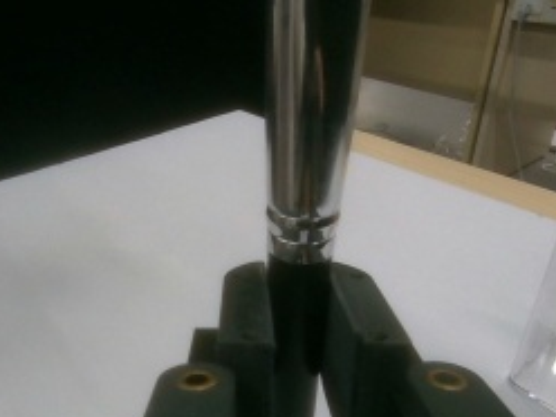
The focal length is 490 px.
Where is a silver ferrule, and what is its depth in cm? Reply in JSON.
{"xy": [317, 28], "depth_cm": 5.8}
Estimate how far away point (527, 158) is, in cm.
178.3
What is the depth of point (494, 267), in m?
0.33
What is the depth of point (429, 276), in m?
0.33
